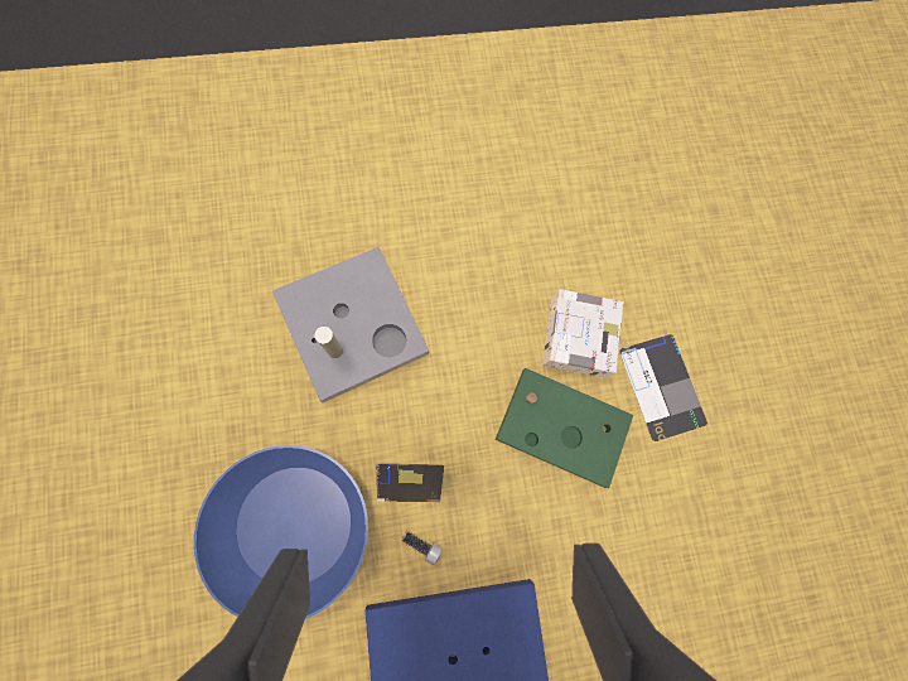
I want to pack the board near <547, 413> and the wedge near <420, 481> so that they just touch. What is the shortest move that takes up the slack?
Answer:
5.0 cm
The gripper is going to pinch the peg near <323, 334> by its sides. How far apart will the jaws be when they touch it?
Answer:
1.3 cm
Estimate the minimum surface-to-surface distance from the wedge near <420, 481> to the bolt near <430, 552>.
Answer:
2.2 cm
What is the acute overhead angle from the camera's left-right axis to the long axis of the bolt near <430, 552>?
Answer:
30 deg
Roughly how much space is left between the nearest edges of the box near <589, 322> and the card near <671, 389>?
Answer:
1.1 cm
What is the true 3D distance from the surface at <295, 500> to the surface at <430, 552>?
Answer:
11.5 cm
